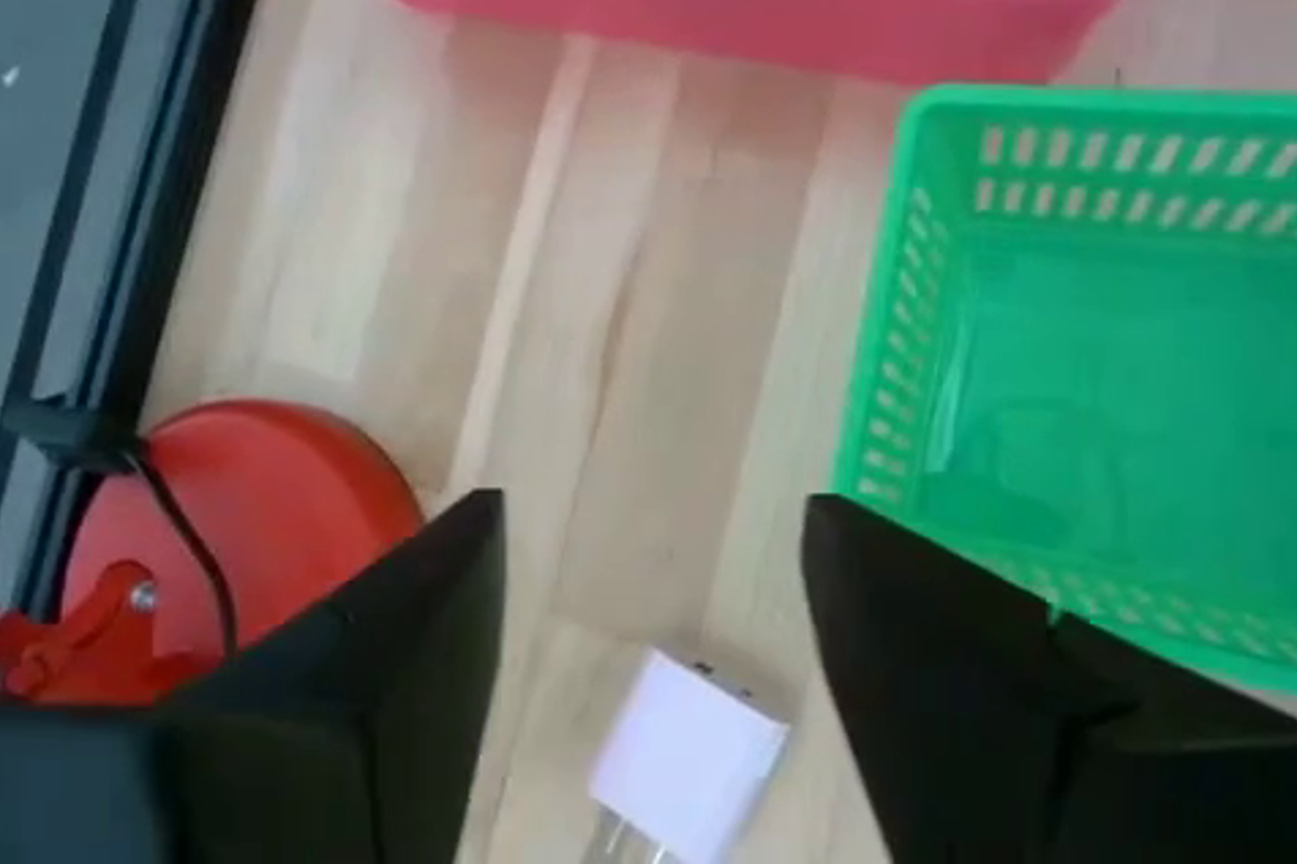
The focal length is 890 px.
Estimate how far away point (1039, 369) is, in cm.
23.2
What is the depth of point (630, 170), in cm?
28.6
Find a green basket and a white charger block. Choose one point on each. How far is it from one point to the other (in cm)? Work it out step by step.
Green basket: pixel (1129, 426), depth ≈ 22.1 cm
White charger block: pixel (693, 742), depth ≈ 21.9 cm
Difference across the image ≈ 13.6 cm
Depth difference = 22.1 - 21.9 = 0.2 cm
Straight-line distance = sqrt(difference across the image^2 + depth difference^2) = sqrt(13.6^2 + 0.2^2) = 13.6 cm
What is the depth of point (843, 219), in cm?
25.7
